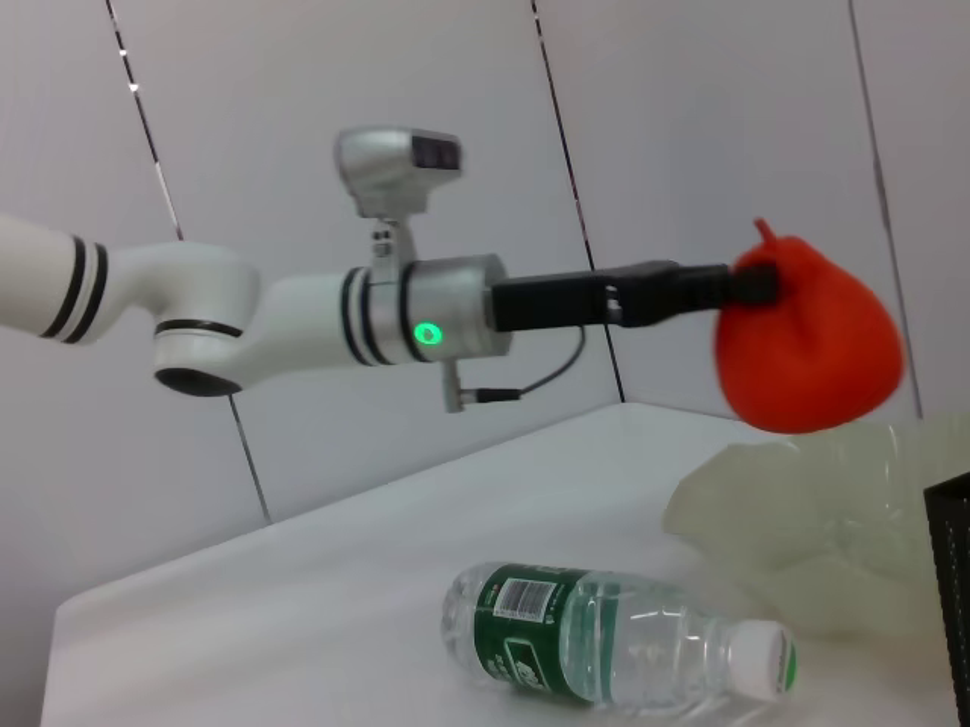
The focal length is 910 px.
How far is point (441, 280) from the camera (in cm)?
50.7
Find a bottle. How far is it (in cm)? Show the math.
Position in the image: (594, 636)
Edge pixels: (442, 608), (794, 673)
Span in pixels = sqrt((794 - 442)^2 + (673 - 608)^2) = 358 px
Actual span: about 17.7 cm
Depth = focal length * actual span / span in pixels = 910 * 17.7 / 358 = 45.0 cm
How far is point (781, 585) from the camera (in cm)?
50.8
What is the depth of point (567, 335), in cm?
100.0
